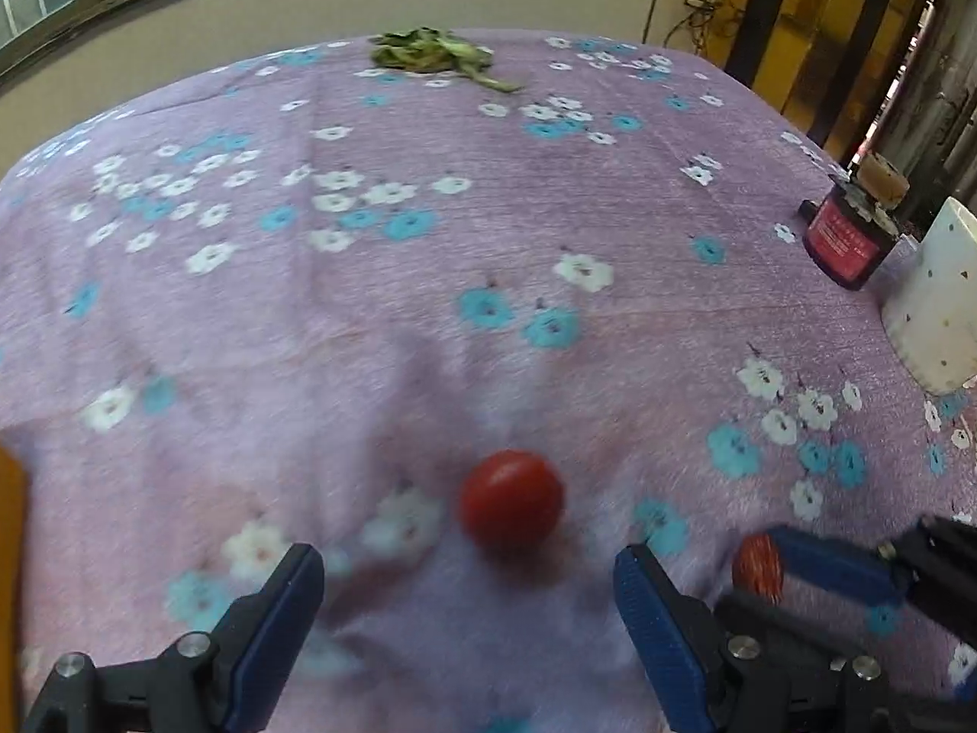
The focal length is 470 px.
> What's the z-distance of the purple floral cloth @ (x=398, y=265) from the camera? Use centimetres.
That's 19.9 centimetres.
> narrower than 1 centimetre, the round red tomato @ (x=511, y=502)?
no
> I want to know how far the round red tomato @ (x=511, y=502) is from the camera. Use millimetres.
Close to 126 millimetres.
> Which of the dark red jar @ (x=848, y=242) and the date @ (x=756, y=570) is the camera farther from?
I think the dark red jar.
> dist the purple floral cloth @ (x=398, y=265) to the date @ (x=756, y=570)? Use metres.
It comes to 0.186 metres.
